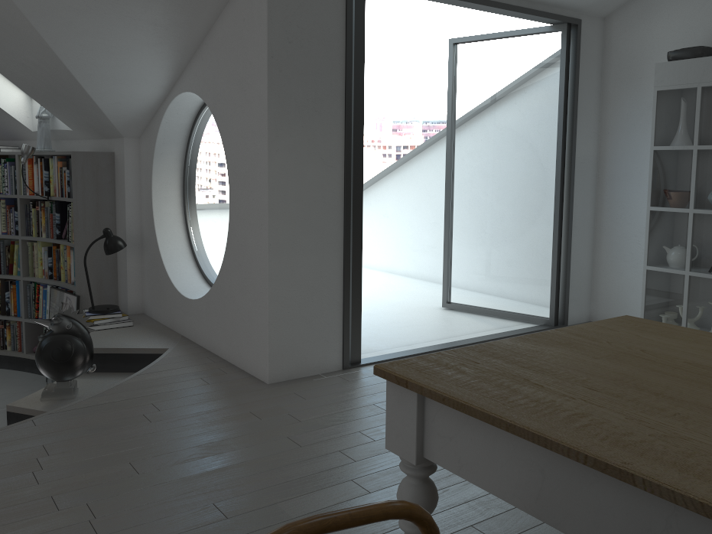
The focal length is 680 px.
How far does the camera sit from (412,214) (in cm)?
767

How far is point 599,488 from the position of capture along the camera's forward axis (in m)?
1.18

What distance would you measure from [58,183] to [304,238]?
306 centimetres

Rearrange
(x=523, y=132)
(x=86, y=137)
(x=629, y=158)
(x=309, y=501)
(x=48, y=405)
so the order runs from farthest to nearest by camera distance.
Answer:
(x=523, y=132)
(x=86, y=137)
(x=629, y=158)
(x=48, y=405)
(x=309, y=501)

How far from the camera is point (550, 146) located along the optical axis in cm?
2562

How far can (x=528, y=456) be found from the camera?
4.27 feet

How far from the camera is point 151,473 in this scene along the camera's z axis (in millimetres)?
2820

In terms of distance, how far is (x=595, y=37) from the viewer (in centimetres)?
529

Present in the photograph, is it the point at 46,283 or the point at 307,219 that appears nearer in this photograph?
the point at 307,219

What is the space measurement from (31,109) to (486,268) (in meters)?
21.8

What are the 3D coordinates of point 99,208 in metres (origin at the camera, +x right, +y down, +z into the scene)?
(-2.18, -0.50, 5.71)

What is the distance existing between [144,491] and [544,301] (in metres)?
24.6

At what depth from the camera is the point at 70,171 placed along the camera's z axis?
18.6ft

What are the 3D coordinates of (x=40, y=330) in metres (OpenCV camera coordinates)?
(-3.02, 0.61, 6.50)

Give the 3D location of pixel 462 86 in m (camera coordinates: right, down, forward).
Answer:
(5.73, -9.71, 36.19)

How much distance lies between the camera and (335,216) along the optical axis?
13.4 feet

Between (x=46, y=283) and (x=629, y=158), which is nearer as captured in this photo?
(x=629, y=158)

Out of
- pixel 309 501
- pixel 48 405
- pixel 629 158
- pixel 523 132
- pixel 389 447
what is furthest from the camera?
pixel 523 132

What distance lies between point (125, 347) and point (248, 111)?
1921 millimetres

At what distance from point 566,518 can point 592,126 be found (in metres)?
4.70

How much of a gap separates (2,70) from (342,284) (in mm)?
3371

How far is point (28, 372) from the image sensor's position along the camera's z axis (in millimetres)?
6373
